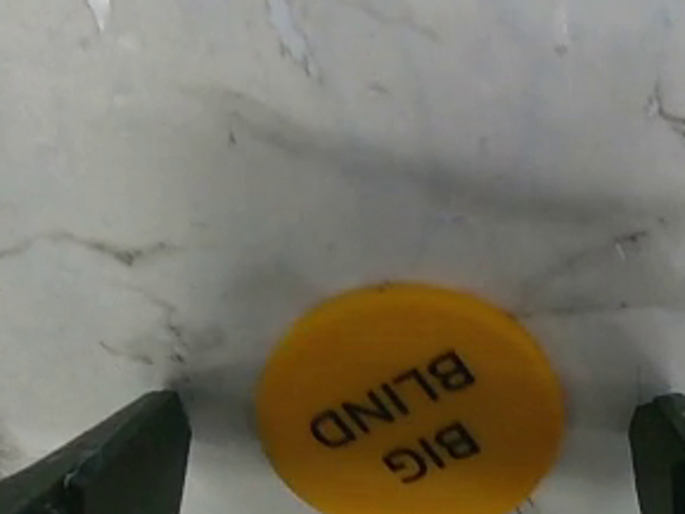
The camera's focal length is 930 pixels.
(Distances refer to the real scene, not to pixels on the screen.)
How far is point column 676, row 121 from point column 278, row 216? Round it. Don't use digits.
Six centimetres
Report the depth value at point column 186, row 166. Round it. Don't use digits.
Thirteen centimetres
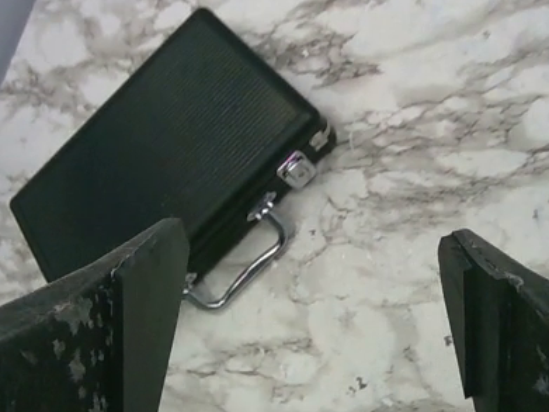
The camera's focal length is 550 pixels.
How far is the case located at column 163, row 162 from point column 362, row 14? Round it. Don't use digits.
Twenty-five centimetres
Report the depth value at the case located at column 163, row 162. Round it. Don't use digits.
Fifty-three centimetres
